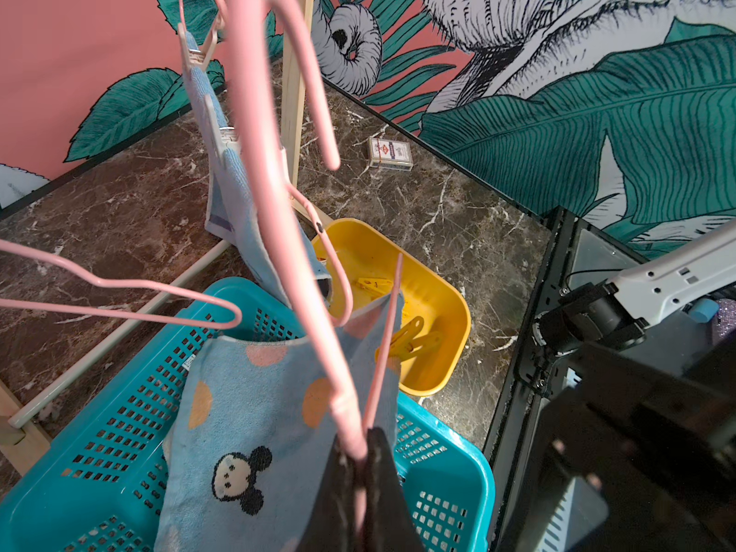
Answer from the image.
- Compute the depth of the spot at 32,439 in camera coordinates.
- Looks like 12.0 in.
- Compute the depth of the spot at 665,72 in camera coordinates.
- Looks like 19.2 in.
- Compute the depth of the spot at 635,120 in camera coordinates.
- Looks like 21.4 in.
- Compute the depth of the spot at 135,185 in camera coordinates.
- Looks like 18.3 in.
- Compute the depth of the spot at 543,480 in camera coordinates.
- Looks like 5.1 in.
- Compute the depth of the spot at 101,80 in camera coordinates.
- Looks like 17.6 in.
